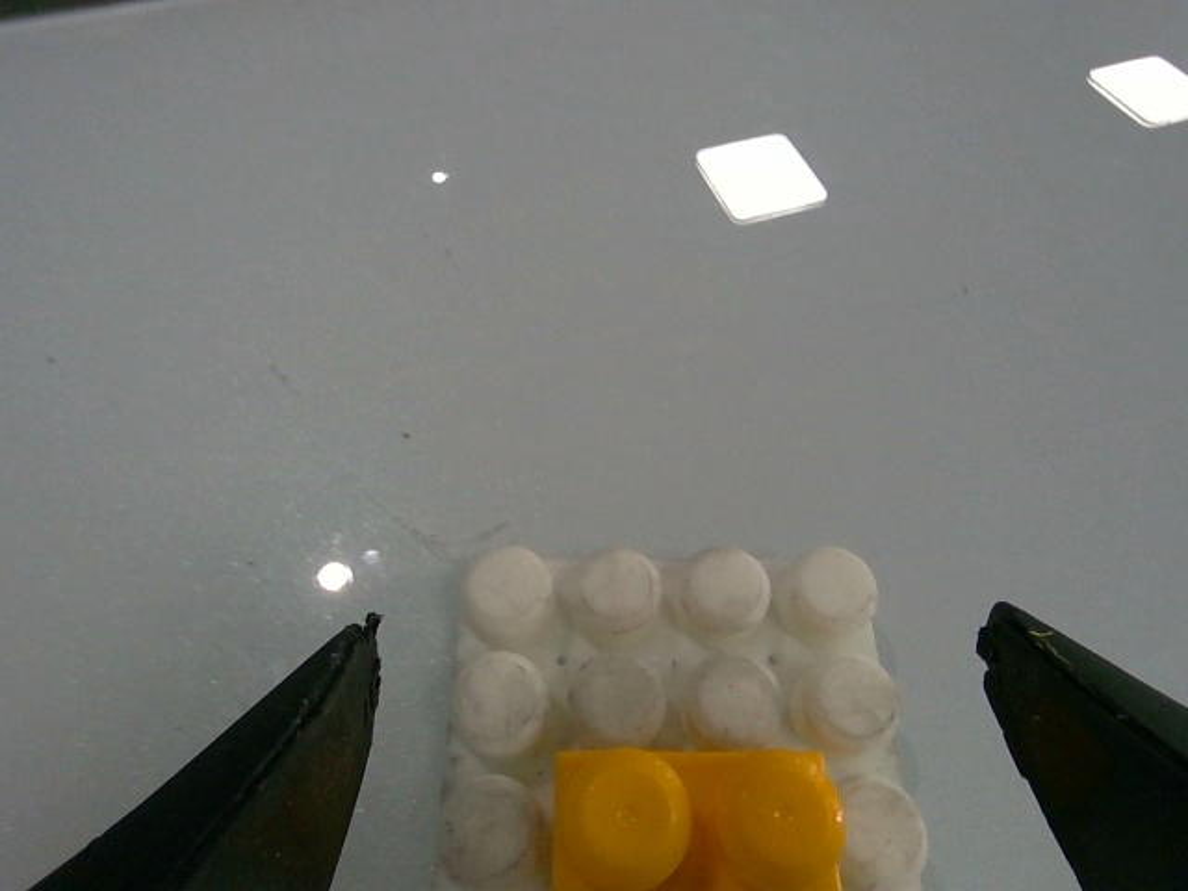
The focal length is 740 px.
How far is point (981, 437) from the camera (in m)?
0.277
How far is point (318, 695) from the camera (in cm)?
8.3
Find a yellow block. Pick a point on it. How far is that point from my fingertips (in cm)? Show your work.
Where the fingertips would meet: at (659, 612), depth ≈ 10.2 cm
Yellow block: at (687, 817), depth ≈ 14.9 cm
Ahead = object depth − fingertip depth = 14.9 − 10.2 = 4.7 cm
Right of the fingertips ≈ 1.0 cm
Down from the fingertips ≈ 5.2 cm
Straight-line distance = √(ahead² + right² + down²) = √(4.7² + 1.0² + 5.2²) = 7.1 cm
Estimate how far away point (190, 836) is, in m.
0.064
